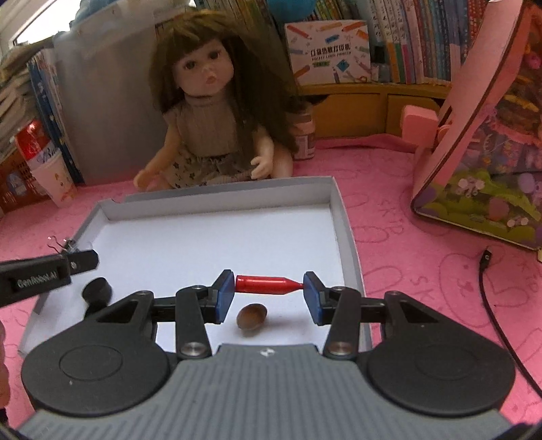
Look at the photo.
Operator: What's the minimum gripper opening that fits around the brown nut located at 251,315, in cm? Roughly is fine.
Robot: Around 2 cm across.
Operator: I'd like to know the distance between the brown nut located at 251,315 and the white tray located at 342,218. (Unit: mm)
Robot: Around 110 mm, point to point.
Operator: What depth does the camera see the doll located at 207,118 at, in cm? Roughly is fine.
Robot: I'd estimate 28 cm.
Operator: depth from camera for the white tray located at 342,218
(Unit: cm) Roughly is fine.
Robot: Maybe 21 cm.
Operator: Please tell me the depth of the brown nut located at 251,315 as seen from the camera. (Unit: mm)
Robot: Depth: 173 mm.
